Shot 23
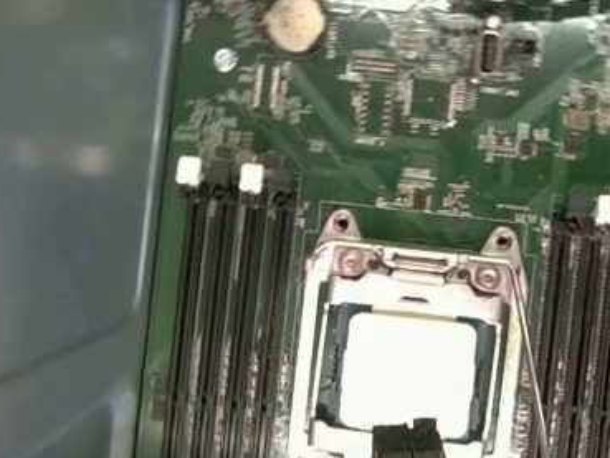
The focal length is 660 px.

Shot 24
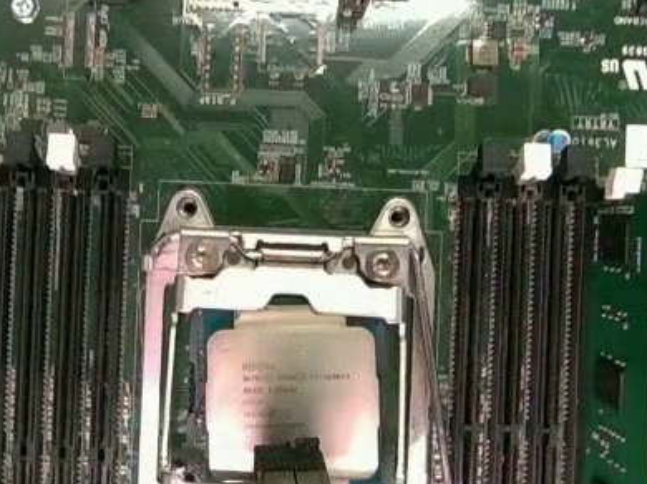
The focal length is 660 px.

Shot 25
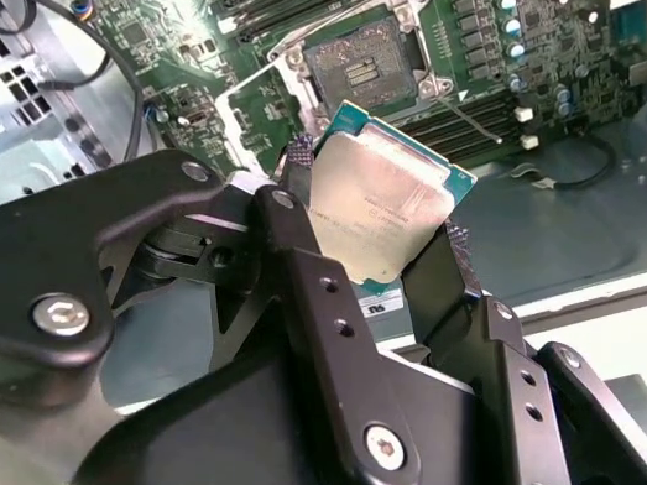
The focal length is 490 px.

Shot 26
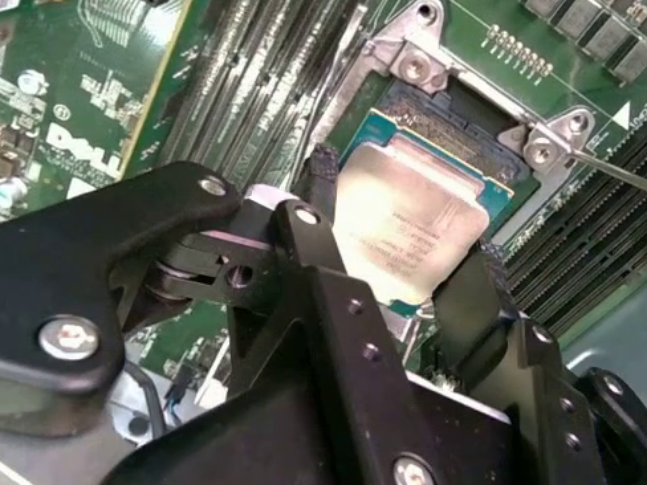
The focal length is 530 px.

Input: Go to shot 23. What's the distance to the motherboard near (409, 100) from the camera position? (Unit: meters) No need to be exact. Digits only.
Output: 0.22
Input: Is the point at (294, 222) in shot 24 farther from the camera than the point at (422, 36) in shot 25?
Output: no
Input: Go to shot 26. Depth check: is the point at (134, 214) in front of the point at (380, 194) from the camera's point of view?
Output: yes
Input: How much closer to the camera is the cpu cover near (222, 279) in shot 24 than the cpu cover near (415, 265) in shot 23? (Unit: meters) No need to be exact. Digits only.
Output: 0.05
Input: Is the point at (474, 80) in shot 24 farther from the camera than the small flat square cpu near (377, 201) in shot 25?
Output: yes
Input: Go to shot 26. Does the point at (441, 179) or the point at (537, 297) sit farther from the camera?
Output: point at (537, 297)
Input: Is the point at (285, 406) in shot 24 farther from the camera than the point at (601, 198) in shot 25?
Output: no
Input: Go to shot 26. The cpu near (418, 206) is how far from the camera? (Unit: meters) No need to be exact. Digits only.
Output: 0.14
